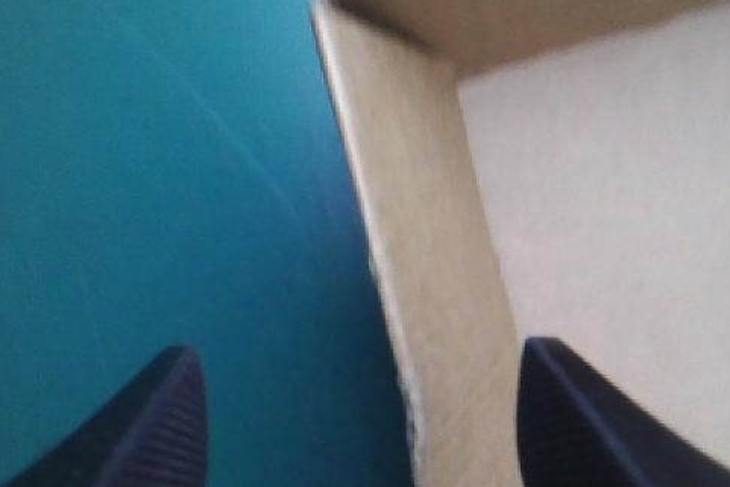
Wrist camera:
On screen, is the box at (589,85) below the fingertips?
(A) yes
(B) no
B
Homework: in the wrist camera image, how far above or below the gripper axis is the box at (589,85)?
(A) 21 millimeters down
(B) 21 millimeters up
B
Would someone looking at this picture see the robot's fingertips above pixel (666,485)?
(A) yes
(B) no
A
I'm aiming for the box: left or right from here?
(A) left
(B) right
B
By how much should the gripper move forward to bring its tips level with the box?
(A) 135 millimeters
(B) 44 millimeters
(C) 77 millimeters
A
